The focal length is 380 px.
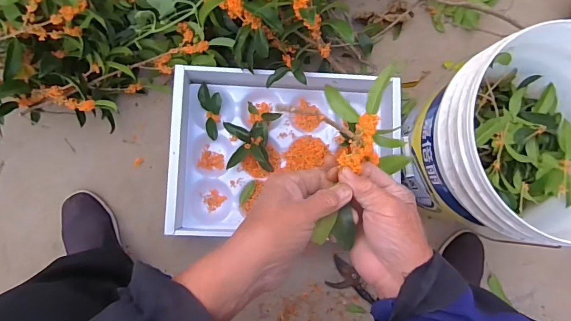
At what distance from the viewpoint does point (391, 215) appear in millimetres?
332

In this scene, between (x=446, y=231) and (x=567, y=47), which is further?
(x=446, y=231)

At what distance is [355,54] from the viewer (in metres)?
0.848

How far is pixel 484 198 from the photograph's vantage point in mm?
517

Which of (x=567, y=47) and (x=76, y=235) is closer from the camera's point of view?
(x=567, y=47)

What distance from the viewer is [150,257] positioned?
0.815m

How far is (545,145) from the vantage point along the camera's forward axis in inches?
27.76

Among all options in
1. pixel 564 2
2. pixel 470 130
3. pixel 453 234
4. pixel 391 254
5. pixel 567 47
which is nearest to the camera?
pixel 391 254

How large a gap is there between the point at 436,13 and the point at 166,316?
2.970 ft

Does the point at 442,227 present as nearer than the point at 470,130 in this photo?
No

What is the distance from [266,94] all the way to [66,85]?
15.46 inches

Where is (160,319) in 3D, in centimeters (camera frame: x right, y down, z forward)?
(-8.9, 11.3, 27.2)

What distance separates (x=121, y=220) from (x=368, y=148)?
0.635 metres

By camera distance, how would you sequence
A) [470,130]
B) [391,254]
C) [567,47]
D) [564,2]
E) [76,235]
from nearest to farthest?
[391,254] → [470,130] → [567,47] → [76,235] → [564,2]

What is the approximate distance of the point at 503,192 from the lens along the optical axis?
0.680 metres

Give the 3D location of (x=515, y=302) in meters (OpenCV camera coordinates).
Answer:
(0.535, 0.330, 0.888)

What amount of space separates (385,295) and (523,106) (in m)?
0.580

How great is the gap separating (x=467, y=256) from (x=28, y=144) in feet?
3.182

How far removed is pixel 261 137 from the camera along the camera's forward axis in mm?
802

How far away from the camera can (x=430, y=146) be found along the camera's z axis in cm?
63.6

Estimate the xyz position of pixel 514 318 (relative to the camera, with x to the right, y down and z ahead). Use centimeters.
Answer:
(18.3, 12.6, 30.6)

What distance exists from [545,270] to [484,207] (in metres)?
0.520

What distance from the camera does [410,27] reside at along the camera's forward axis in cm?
91.3
